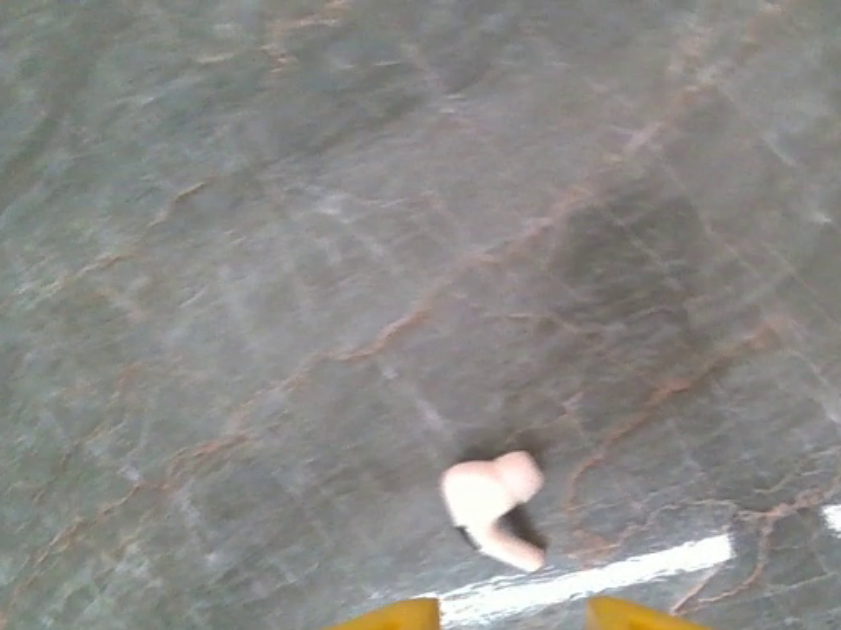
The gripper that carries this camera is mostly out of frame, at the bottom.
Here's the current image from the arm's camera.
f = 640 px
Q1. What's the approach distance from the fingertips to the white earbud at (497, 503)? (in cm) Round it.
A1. 5

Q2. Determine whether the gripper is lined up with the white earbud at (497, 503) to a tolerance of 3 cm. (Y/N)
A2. Y.

